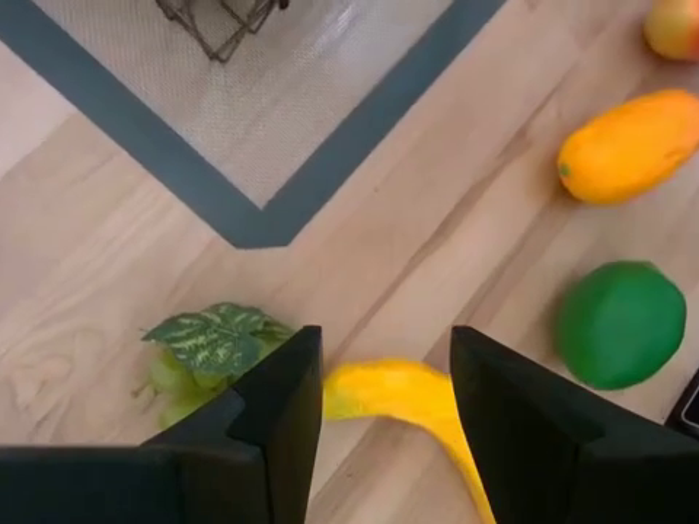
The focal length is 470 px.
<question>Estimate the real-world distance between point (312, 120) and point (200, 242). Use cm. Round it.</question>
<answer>Around 9 centimeters.</answer>
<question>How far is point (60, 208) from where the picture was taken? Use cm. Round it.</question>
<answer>Around 23 centimeters.</answer>
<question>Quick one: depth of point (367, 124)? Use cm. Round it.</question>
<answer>Around 28 centimeters.</answer>
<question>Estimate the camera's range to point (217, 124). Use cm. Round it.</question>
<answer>Around 26 centimeters.</answer>
